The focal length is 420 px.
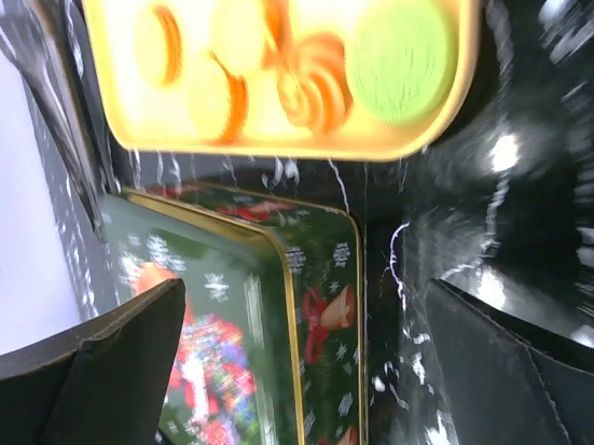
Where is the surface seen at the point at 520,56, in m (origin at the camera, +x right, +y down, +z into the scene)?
(0.069, -0.052, 0.130)

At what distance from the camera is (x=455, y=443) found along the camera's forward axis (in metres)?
0.18

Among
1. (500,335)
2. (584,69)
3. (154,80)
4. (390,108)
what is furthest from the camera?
(154,80)

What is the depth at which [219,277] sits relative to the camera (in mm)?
175

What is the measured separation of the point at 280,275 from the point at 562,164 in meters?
0.10

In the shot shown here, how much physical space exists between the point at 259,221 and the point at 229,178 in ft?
0.29

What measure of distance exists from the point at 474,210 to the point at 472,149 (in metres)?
0.02

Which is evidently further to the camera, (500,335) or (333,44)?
(333,44)

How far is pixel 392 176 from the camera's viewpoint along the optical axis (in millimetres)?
175

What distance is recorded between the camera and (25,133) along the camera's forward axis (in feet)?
2.10

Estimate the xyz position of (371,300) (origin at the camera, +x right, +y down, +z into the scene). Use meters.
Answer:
(0.036, 0.037, 0.201)

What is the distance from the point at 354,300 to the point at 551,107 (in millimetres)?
110

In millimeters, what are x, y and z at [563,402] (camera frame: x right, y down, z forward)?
(44, 30, 67)

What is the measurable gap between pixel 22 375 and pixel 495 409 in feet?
0.31

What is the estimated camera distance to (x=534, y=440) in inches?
2.98

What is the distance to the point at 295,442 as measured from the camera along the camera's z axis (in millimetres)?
183

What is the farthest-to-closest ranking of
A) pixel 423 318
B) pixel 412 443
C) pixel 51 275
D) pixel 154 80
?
pixel 51 275, pixel 154 80, pixel 412 443, pixel 423 318

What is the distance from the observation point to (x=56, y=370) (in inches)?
2.93

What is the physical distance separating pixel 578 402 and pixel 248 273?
0.12 metres

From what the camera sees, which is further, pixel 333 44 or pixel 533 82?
pixel 333 44

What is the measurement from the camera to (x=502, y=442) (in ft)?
0.29

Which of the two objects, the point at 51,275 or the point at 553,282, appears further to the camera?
the point at 51,275

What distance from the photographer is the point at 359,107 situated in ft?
0.57
